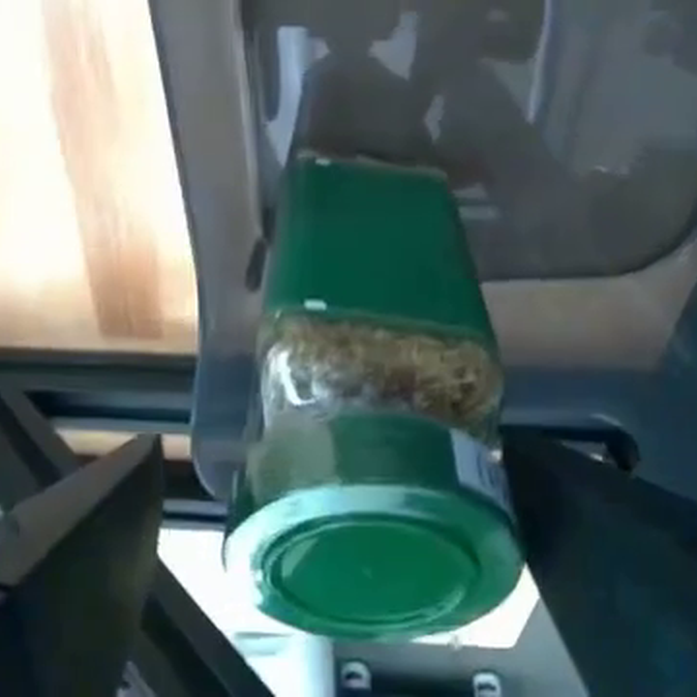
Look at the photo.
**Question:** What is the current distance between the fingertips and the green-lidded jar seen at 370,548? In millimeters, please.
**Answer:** 19 millimeters

